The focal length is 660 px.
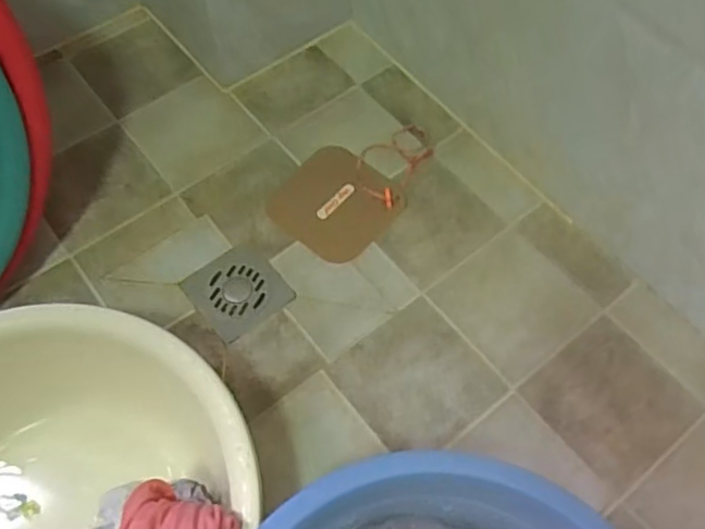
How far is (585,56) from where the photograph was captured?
674mm

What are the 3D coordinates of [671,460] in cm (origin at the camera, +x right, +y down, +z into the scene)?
(32.8, 20.2, 67.9)

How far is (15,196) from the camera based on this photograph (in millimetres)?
716

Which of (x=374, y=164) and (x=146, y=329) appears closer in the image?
(x=146, y=329)

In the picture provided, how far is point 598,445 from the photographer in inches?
27.08

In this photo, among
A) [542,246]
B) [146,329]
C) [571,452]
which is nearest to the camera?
[146,329]

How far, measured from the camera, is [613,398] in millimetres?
712

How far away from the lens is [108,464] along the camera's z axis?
2.223ft

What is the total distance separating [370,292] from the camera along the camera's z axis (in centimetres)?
78.2

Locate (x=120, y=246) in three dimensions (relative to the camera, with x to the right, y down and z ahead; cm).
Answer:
(-28.4, -2.2, 81.0)

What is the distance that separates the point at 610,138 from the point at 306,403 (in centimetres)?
43.1

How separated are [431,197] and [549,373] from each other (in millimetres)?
262

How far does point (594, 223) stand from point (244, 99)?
0.491 metres

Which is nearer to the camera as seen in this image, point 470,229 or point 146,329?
point 146,329

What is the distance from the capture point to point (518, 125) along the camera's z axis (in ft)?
2.659

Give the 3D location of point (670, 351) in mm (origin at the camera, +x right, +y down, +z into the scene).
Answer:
(356, 97, 741)

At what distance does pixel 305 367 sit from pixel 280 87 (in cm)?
41.1

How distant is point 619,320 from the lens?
762mm

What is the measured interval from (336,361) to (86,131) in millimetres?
474

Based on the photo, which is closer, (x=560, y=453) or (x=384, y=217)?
(x=560, y=453)

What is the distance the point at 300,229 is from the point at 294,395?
213 mm

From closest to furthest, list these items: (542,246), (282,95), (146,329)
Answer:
(146,329), (542,246), (282,95)

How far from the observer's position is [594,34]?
25.69 inches
